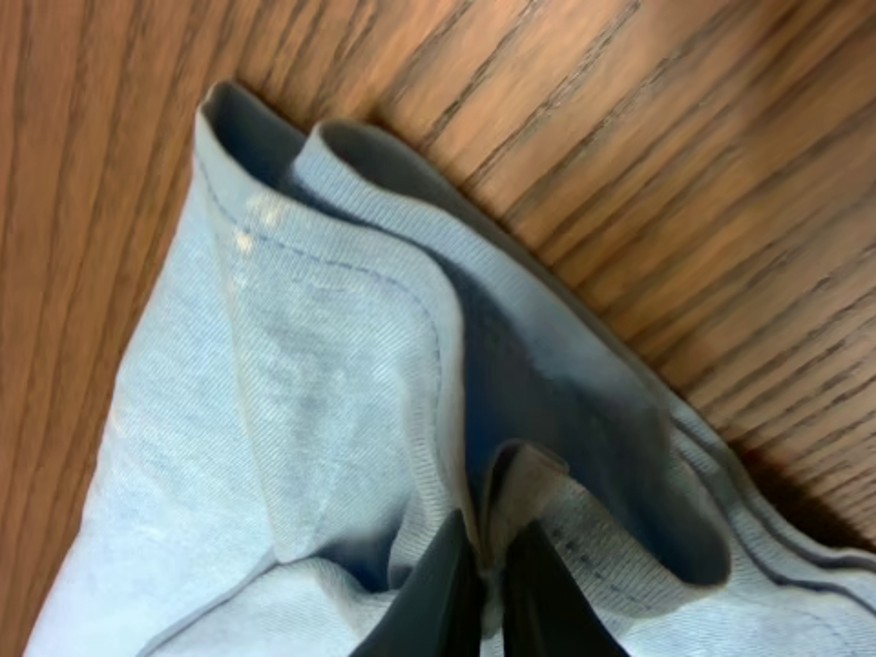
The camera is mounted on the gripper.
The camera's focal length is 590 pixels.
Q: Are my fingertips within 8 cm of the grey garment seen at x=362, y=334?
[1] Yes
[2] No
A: 1
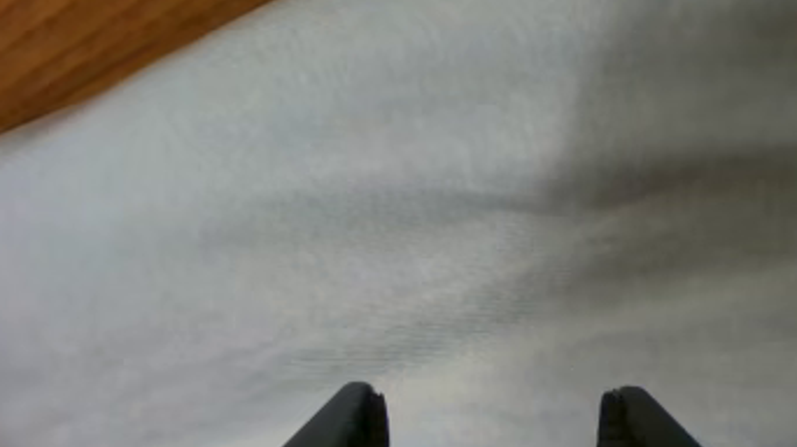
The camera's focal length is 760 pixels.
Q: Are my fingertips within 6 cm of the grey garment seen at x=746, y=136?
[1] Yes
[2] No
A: 2
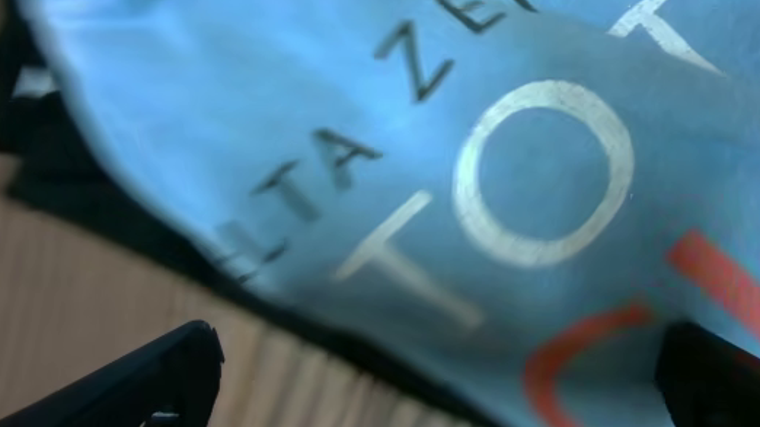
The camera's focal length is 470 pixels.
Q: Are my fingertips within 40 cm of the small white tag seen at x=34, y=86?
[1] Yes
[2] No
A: 1
